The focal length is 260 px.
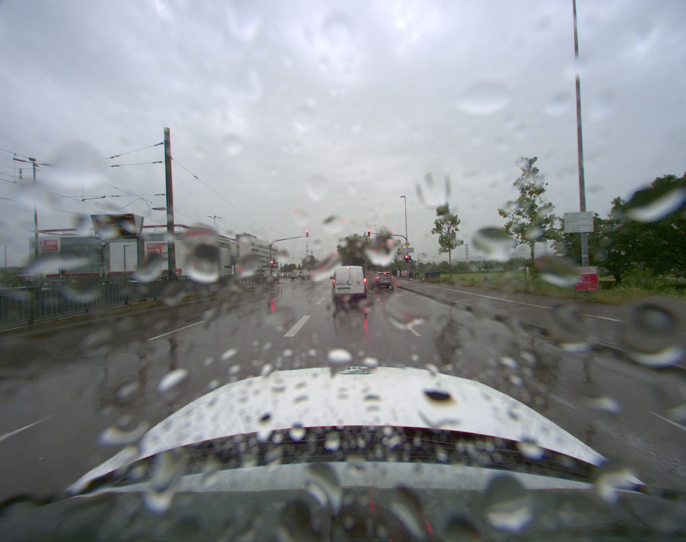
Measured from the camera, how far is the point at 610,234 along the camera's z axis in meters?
34.4

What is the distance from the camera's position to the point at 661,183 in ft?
93.0

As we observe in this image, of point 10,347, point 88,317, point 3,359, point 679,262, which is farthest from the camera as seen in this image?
point 679,262

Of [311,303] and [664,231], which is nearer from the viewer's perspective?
[311,303]

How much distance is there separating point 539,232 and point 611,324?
8873mm

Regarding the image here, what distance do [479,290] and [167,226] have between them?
16930 millimetres

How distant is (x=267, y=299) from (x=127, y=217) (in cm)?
696

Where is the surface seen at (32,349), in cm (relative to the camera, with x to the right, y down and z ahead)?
(-830, 209, 676)

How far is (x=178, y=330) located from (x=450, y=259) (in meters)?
23.8

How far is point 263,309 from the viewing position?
10551 millimetres

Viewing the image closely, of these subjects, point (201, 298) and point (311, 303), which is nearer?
point (311, 303)

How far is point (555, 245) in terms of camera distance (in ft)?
132

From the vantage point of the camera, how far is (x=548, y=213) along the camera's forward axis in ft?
45.9

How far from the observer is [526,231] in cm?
1386

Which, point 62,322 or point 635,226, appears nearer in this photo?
point 62,322

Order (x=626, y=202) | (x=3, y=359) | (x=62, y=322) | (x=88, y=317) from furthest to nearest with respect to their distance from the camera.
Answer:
(x=626, y=202) → (x=88, y=317) → (x=62, y=322) → (x=3, y=359)

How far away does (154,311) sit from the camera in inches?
398

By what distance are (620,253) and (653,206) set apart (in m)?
9.84

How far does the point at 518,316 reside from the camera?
7.51m

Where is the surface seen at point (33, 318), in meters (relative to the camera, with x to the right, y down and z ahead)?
(-8.35, 1.28, 6.82)

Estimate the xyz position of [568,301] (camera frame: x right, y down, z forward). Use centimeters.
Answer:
(805, 115, 936)

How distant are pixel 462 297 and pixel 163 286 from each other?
45.5ft

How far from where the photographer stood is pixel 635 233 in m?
32.8
